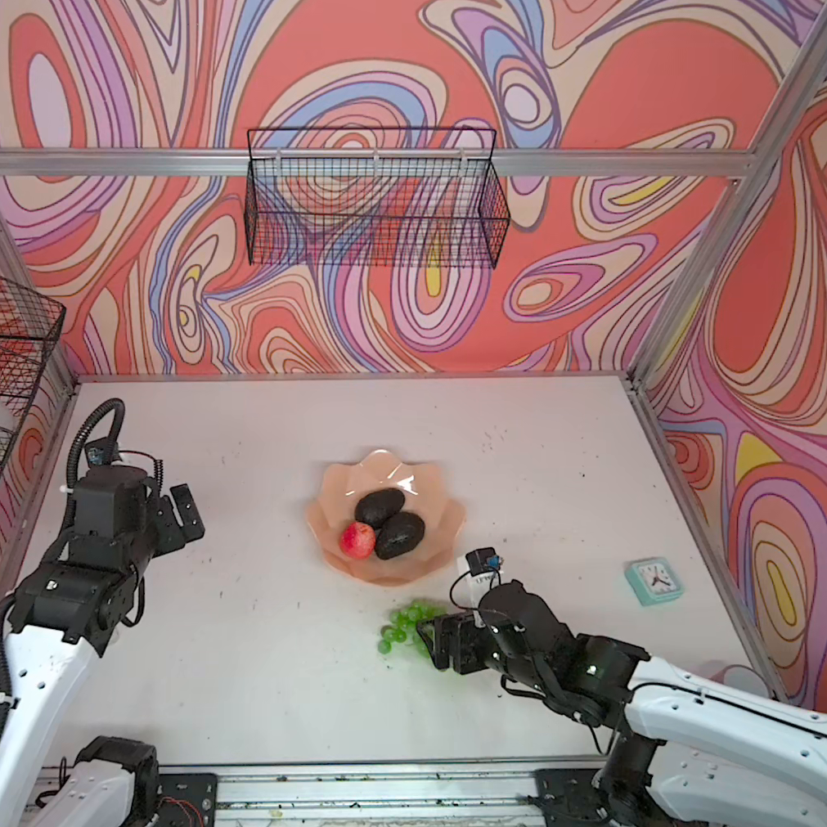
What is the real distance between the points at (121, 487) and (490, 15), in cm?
78.3
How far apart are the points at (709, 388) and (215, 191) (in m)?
0.922
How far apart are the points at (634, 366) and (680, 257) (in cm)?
25.8
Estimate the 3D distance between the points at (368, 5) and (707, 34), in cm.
46.4
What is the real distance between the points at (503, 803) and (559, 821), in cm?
6.7
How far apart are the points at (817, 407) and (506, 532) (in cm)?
46.1
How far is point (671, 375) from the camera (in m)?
1.186
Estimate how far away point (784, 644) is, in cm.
89.5
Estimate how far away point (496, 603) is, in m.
0.652
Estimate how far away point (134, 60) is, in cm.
83.2
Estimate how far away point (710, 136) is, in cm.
92.2
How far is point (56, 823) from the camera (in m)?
0.537
